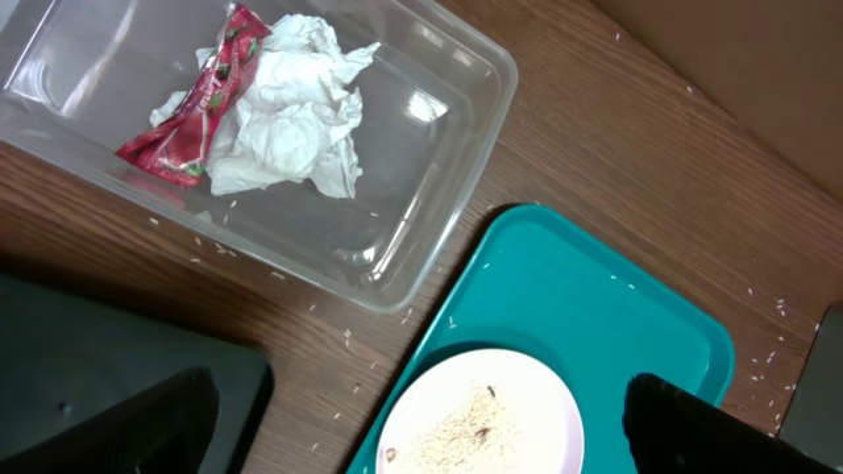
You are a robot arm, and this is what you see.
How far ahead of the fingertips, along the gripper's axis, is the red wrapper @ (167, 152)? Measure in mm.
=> about 217 mm
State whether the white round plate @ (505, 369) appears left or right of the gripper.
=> right
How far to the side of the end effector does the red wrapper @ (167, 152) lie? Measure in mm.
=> 175 mm to the left
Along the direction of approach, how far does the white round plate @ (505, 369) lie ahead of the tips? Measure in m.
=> about 0.218 m
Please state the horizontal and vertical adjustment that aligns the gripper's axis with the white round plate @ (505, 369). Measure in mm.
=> 73 mm to the right; 198 mm down
